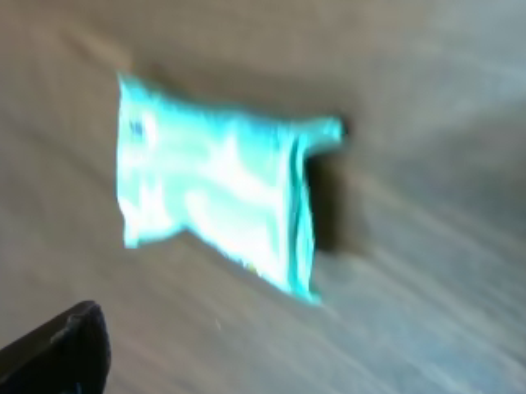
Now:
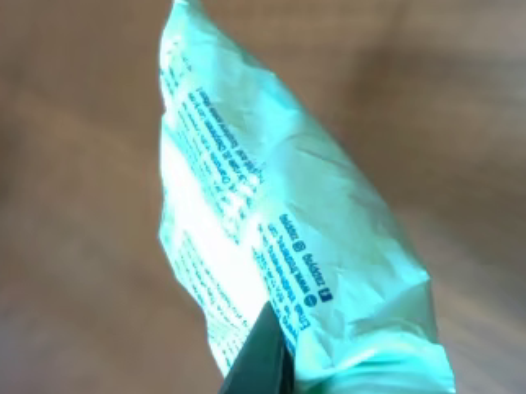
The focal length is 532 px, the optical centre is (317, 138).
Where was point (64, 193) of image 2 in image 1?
out of view
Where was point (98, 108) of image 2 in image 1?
out of view
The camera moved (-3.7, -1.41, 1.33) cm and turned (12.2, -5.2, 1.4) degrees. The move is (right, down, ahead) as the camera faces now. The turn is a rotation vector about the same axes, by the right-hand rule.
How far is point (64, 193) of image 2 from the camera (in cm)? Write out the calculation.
Match in image 1: out of view, so can't triangulate
Depth by eye: about 36.0 cm
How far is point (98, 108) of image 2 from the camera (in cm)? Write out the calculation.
Match in image 1: out of view, so can't triangulate
Depth by eye: about 33.5 cm
